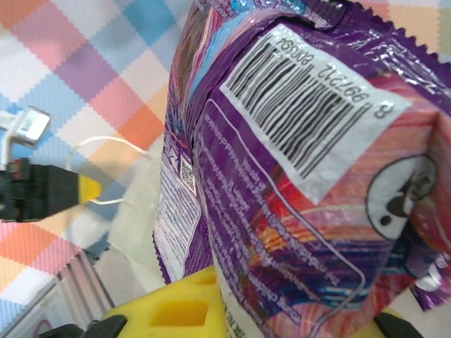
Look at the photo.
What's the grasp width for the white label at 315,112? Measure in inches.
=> Around 0.7 in.
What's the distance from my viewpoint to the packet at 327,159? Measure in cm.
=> Around 4.8 cm.
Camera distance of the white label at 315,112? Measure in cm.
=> Around 5.2 cm.
